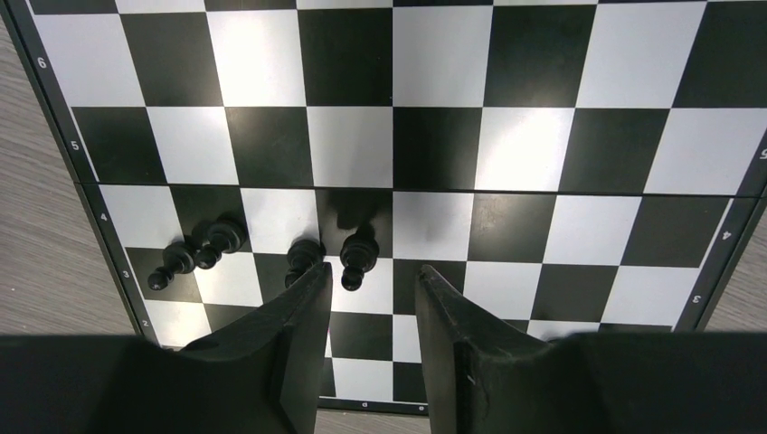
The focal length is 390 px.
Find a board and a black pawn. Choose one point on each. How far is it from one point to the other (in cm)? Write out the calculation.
Board: at (528, 131), depth ~ 13.9 cm
Black pawn: at (176, 253), depth ~ 17.3 cm
Offset across the image ~ 15.0 cm
Depth offset = 17.3 - 13.9 = 3.4 cm
Straight-line distance = sqrt(offset across the image**2 + depth offset**2) = sqrt(15.0**2 + 3.4**2) = 15.4 cm
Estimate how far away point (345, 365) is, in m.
0.205
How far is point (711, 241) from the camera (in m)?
0.153
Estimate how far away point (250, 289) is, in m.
0.186
